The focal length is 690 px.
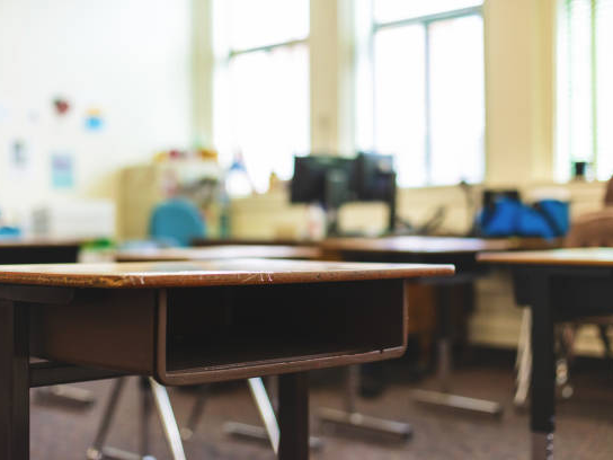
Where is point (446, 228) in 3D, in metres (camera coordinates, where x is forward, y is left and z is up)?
(4.58, -0.92, 0.01)

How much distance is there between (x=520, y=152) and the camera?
14.2 ft

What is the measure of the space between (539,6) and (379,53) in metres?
1.31

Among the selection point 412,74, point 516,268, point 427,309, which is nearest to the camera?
point 516,268

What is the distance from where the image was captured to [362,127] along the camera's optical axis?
5321 millimetres

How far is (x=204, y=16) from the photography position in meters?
6.29

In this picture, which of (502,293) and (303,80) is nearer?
(502,293)

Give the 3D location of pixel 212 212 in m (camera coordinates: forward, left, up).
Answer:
(5.68, 0.77, 0.14)

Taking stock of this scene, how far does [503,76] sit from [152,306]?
3.93m

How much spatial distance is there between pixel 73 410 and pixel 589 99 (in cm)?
341

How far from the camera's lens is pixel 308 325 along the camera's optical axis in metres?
1.34

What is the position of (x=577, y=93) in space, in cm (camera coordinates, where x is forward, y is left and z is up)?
(428, -167, 84)

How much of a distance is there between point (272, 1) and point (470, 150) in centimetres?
238

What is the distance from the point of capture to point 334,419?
2.78m

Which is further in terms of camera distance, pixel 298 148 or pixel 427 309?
pixel 298 148

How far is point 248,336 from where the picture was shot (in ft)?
4.37

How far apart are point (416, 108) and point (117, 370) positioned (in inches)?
171

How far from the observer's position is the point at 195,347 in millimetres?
1198

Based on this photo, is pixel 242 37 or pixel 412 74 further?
pixel 242 37

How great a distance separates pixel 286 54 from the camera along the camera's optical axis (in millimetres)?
5826

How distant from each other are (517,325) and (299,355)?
342 cm

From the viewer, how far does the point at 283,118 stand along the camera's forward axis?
5.86 metres

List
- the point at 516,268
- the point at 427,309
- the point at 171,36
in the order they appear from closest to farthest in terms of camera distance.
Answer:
the point at 516,268
the point at 427,309
the point at 171,36
